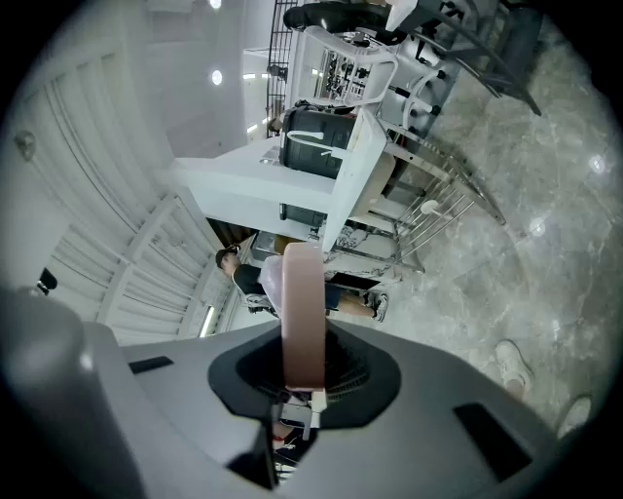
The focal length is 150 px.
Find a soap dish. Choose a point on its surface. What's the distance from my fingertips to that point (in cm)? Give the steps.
Where the fingertips would meet: pixel (302, 316), depth ≈ 10.7 cm
Soap dish: pixel (304, 291), depth ≈ 8.5 cm
Forward = object depth - fingertip depth = 8.5 - 10.7 = -2.2 cm
Right of the fingertips ≈ 0.2 cm
Down from the fingertips ≈ -2.7 cm
Distance = sqrt(forward^2 + right^2 + down^2) = sqrt((-2.2)^2 + 0.2^2 + (-2.7)^2) = 3.5 cm
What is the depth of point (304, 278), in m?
0.09
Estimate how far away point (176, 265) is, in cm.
194.0
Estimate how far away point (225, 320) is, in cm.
345.9
